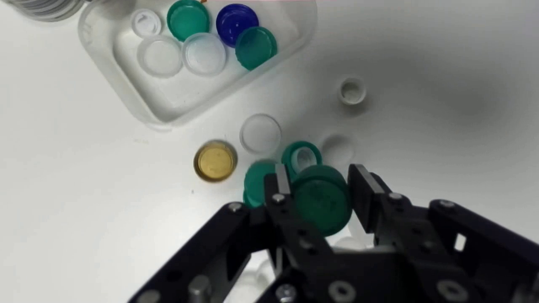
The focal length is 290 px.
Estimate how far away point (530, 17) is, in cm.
31.9
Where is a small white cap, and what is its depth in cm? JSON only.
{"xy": [352, 91], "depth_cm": 30.0}
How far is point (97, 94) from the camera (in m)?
0.279
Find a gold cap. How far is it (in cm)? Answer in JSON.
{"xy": [215, 162], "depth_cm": 28.3}
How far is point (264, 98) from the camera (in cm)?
29.3
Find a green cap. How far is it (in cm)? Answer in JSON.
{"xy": [322, 201], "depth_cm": 15.6}
